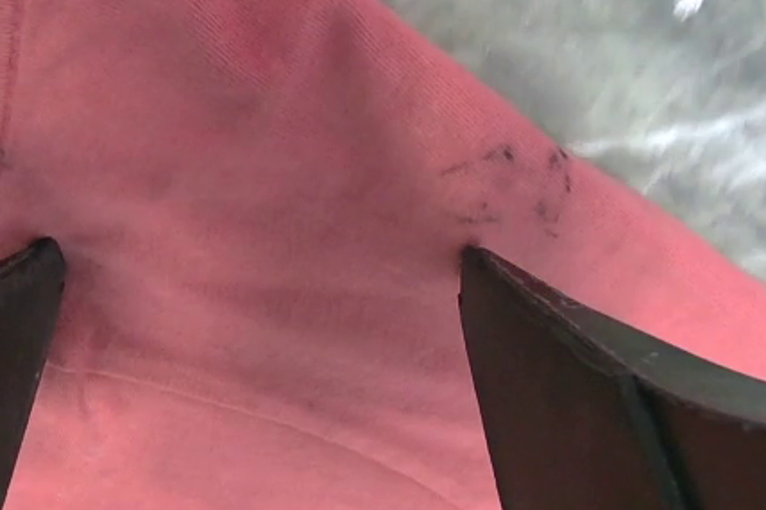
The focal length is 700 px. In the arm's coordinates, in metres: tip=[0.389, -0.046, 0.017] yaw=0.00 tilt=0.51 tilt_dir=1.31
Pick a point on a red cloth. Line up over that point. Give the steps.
Red cloth: at (68, 47)
Where the gripper would land: (255, 257)
Gap right in the picture ≈ -0.034 m
Gap up in the picture ≈ 0.046 m
Picture right, in the arm's axes = (cos(yaw), sin(yaw)) = (cos(0.00), sin(0.00)) = (1.000, 0.000)
Picture up, in the arm's axes = (-sin(yaw), cos(yaw)) = (0.000, 1.000)
Move = gap right × picture right + gap up × picture up = -0.034 × (1.000, 0.000) + 0.046 × (0.000, 1.000) = (-0.034, 0.046) m
Goal = tip + move = (0.389, -0.046) + (-0.034, 0.046) = (0.355, 0.000) m
Distance to move = √((-0.034)² + 0.046²) = 0.057 m
Lined up already (within 0.02 m)? 0.057 ≥ 0.02, so no
